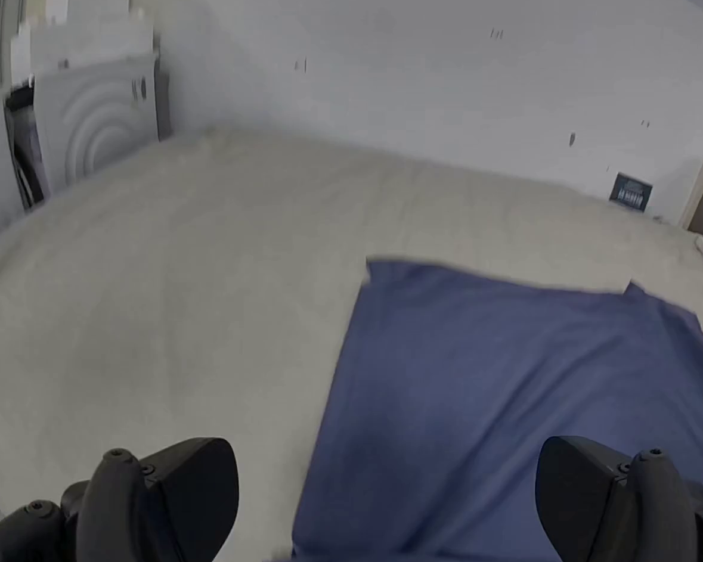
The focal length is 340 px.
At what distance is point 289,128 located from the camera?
46.11 inches

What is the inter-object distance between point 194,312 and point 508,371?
373 millimetres

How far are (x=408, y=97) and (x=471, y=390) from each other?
1007 mm

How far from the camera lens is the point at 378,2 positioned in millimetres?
852

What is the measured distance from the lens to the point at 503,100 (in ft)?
3.054

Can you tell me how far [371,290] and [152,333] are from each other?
0.275 meters

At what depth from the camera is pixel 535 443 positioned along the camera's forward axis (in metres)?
0.266

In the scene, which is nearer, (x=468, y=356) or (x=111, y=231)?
(x=468, y=356)

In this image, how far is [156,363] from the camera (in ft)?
1.056

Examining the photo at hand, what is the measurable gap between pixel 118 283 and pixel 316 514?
40.3 centimetres

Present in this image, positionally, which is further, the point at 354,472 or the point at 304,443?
the point at 304,443

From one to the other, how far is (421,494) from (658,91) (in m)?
1.389

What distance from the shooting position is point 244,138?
1.046 meters

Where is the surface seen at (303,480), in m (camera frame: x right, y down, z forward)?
(-0.043, 0.161, 0.242)

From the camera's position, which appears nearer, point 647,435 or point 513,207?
point 647,435

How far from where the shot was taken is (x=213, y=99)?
1.170 meters

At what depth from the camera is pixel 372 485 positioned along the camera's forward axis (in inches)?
9.44

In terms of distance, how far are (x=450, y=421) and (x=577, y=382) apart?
17.2cm

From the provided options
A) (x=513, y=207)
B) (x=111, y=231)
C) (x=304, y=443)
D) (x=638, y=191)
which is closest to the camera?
(x=304, y=443)

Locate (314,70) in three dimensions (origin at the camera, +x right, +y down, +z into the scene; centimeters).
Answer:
(-14.5, -73.2, 103.3)

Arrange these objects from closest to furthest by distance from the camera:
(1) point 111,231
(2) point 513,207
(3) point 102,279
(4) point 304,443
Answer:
(4) point 304,443 → (3) point 102,279 → (1) point 111,231 → (2) point 513,207

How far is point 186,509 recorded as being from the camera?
0.065 metres

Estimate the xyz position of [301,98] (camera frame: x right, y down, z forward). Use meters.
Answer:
(-0.192, -0.655, 1.098)
